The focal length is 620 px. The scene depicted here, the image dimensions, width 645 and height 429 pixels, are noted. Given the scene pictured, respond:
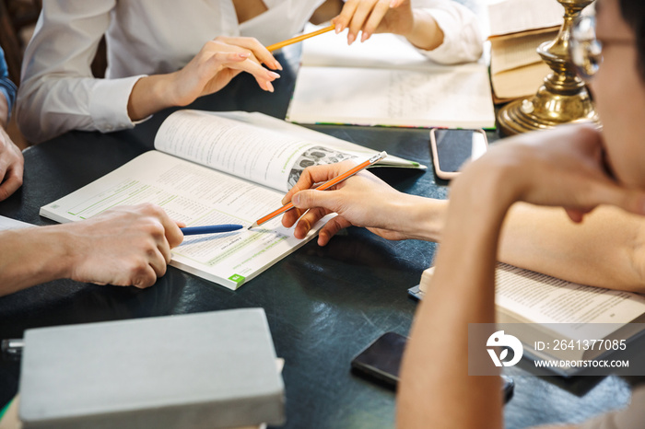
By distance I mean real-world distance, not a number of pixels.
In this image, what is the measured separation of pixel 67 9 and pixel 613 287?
1.31m

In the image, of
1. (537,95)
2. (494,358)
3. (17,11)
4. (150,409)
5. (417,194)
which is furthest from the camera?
(17,11)

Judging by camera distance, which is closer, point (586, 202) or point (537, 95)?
point (586, 202)

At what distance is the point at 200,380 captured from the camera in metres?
0.60

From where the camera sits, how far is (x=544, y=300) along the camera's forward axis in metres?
0.80

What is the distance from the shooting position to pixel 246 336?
656 millimetres

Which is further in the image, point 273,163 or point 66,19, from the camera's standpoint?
point 66,19

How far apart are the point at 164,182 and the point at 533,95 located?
0.86m

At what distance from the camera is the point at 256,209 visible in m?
1.06

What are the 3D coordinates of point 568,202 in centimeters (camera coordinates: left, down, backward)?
(-25, -1, -63)

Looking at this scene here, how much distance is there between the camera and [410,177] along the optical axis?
1.17 metres

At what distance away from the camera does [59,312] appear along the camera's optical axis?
0.84 metres

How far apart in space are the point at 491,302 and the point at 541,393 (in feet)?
0.49

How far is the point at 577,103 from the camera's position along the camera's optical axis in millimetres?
1293

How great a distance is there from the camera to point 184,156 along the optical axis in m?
1.21

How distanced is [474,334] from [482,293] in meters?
0.05

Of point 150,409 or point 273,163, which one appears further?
point 273,163

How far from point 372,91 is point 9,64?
2.63 meters

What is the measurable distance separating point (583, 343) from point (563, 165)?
0.74 feet

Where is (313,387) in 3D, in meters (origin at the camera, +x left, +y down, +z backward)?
(0.01, 0.20, -0.71)

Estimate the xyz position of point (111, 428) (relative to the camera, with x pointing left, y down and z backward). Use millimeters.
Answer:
(195, 198, -568)

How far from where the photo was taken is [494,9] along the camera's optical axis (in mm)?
1639

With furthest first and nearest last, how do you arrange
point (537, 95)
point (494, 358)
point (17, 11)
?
point (17, 11) > point (537, 95) > point (494, 358)
